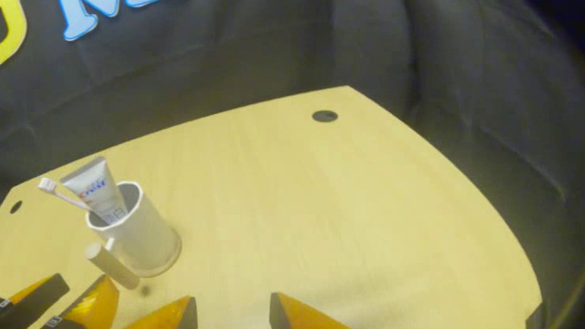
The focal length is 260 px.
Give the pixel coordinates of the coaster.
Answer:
(165, 267)

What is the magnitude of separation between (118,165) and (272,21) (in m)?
0.493

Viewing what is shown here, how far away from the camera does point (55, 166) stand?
1.617ft

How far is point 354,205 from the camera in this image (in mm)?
310

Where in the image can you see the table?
[353, 216]

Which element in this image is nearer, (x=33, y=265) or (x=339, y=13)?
(x=33, y=265)

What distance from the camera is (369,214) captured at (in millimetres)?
297

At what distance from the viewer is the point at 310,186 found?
0.342 metres

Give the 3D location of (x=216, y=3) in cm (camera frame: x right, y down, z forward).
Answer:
(-12.8, -39.5, 42.0)

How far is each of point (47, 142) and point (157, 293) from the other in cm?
62.3

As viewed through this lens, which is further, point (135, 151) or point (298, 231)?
point (135, 151)

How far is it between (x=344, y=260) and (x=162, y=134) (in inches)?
19.40

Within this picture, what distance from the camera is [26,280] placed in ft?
0.618

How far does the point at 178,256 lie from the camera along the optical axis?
0.255 m

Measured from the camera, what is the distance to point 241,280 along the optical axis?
9.10 inches

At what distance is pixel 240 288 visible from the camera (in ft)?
0.733

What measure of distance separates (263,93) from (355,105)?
0.213m

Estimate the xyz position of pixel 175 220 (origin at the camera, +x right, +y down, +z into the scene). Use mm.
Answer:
(-154, 85, 302)

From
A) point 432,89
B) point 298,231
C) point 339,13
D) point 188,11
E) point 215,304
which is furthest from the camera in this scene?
point 432,89
